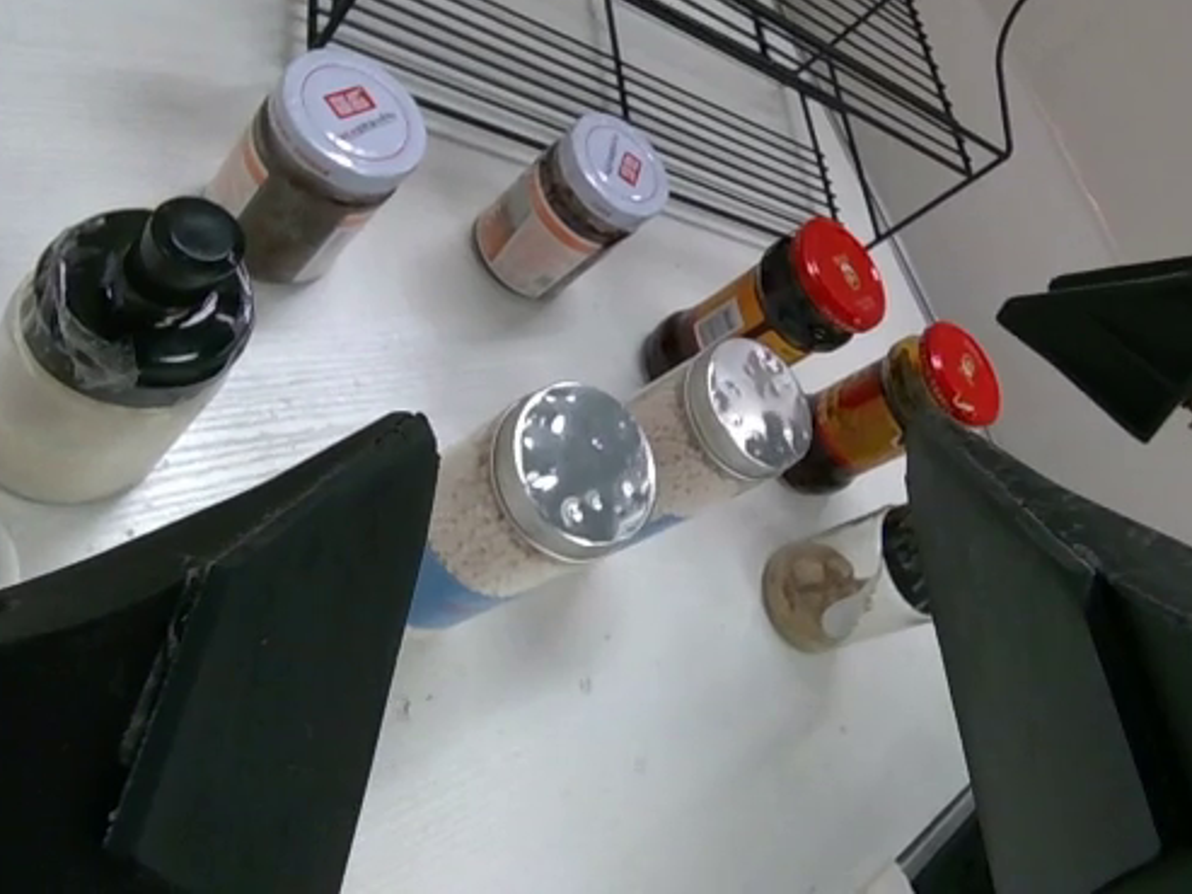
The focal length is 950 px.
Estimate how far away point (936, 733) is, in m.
0.591
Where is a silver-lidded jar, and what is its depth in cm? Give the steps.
Location: (728, 416)
Opposite edges: (685, 362), (749, 490)
Span in pixels = √((749 − 685)² + (490 − 362)²) = 143 px
Actual span ≈ 5.6 cm
Depth = focal length × actual span / span in pixels = 950 × 5.6 / 143 = 37.2 cm
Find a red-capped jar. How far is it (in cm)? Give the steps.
Location: (936, 373)
Opposite edges: (865, 368), (901, 453)
Span in pixels = √((901 − 865)² + (453 − 368)²) = 92 px
Actual span ≈ 5.3 cm
Depth = focal length × actual span / span in pixels = 950 × 5.3 / 92 = 54.7 cm
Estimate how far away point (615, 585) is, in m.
0.474
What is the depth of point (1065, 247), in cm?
82.9
